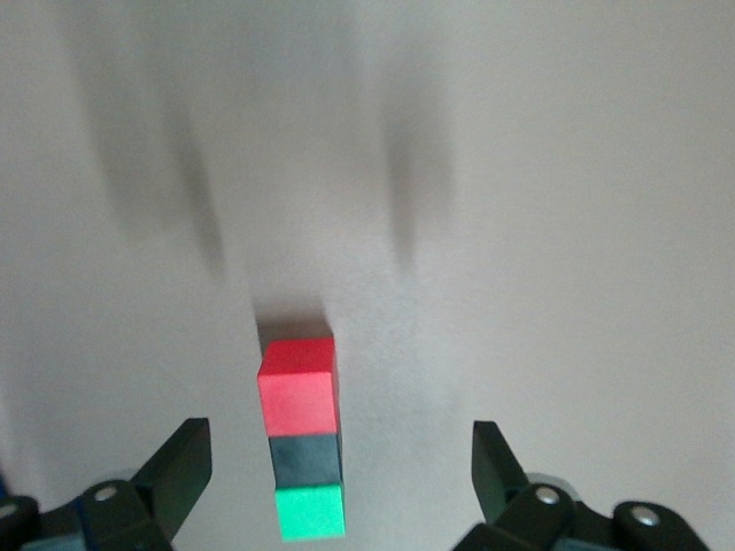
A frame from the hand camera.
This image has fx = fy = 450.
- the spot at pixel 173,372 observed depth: 21.5 centimeters
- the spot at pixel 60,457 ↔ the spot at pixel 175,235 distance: 14.0 centimeters
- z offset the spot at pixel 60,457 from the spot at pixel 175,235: 3.7 centimeters
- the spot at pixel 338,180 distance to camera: 18.8 centimeters
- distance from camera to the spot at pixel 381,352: 21.7 centimeters
